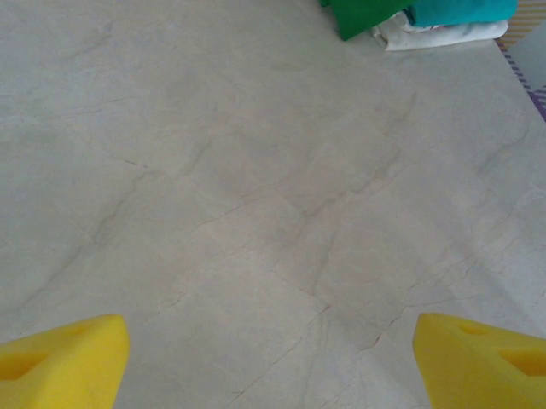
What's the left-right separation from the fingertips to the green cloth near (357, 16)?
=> Roughly 10.3 cm to the right for the green cloth near (357, 16).
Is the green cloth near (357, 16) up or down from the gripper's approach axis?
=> For pointing at the green cloth near (357, 16), the required vertical shift in the gripper's own frame is up.
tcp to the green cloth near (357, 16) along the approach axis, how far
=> The green cloth near (357, 16) is 37.4 cm ahead.
